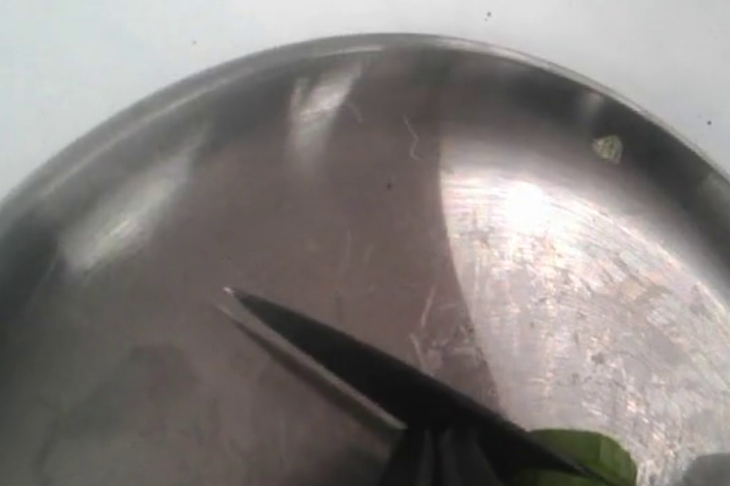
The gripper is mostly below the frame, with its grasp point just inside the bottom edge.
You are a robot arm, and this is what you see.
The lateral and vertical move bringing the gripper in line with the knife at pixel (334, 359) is 20 mm left and 13 mm up.
